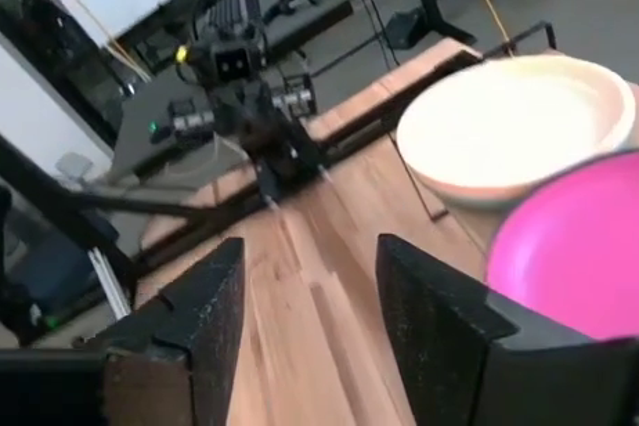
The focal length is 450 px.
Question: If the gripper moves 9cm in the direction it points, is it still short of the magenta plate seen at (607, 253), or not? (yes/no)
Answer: yes

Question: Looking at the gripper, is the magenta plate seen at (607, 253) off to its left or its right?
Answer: right

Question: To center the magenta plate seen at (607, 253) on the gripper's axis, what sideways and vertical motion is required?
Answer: right 22.0cm, down 9.8cm

